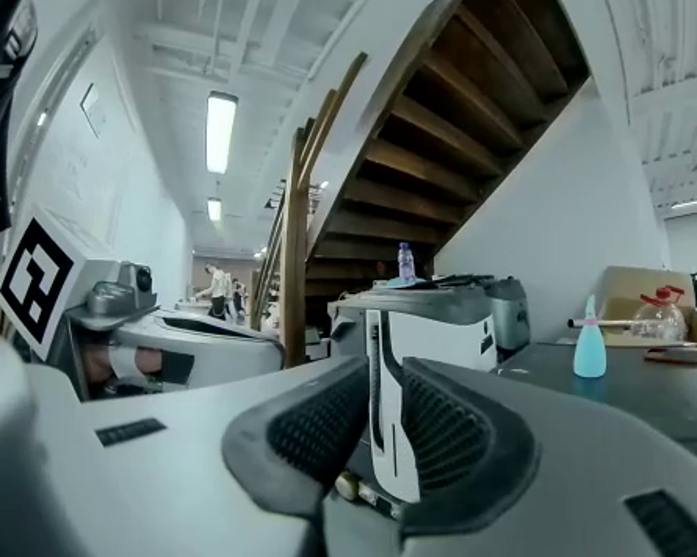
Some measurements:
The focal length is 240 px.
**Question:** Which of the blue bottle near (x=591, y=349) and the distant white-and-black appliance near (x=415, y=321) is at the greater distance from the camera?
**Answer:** The distant white-and-black appliance

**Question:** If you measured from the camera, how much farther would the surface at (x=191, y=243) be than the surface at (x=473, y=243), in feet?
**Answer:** 9.6 ft

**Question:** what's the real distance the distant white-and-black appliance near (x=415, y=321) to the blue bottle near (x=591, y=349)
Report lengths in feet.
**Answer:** 1.8 ft

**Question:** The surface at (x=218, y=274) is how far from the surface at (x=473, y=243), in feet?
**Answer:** 13.6 ft

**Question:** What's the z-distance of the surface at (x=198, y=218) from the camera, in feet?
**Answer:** 14.9 ft

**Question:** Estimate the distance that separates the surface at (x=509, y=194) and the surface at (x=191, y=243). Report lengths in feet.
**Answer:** 18.8 ft

